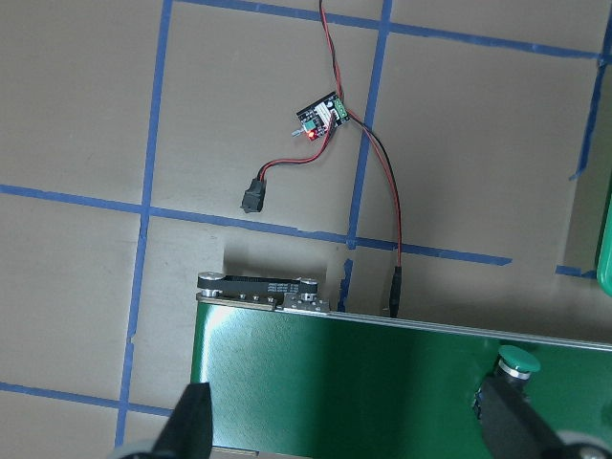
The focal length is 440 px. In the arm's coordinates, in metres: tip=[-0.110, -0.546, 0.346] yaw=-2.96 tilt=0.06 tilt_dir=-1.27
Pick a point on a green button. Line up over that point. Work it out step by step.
Green button: at (517, 359)
Where the gripper would land: (324, 264)
Gap right in the image ≈ 0.180 m
Gap up in the image ≈ -0.083 m
Image right, in the arm's axes = (cos(yaw), sin(yaw)) = (cos(-2.96), sin(-2.96)) = (-0.984, -0.181)
Image up, in the arm's axes = (-sin(yaw), cos(yaw)) = (0.181, -0.984)
Move = gap right × image right + gap up × image up = 0.180 × (-0.984, -0.181) + (-0.083) × (0.181, -0.984) = (-0.192, 0.049) m
Target = tip + move = (-0.110, -0.546) + (-0.192, 0.049) = (-0.302, -0.497) m
Length of the move = √((-0.192)² + 0.049²) = 0.198 m
Lined up before the move (within 0.02 m)? 0.198 ≥ 0.02, so no
